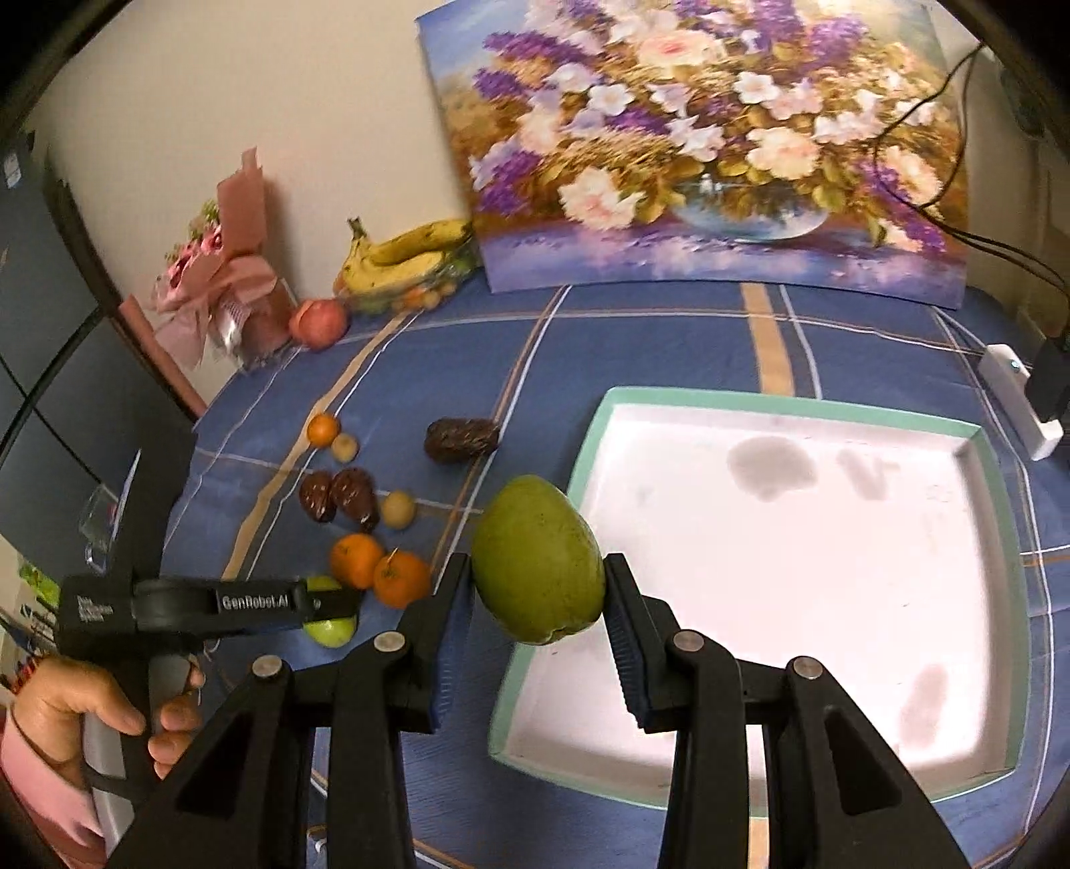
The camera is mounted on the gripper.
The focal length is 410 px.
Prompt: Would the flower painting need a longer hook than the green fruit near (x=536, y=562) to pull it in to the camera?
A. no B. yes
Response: B.

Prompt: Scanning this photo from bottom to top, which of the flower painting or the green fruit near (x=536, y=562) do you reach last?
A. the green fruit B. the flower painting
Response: B.

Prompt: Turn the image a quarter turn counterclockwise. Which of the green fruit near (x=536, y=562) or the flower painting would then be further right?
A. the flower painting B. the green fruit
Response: B.

